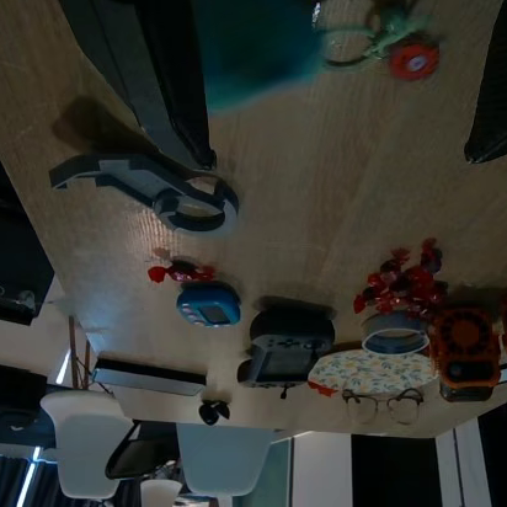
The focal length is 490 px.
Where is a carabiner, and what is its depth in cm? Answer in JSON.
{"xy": [148, 188], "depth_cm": 34.0}
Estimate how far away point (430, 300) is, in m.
0.476
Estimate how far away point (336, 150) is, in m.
0.321
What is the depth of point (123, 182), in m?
0.334
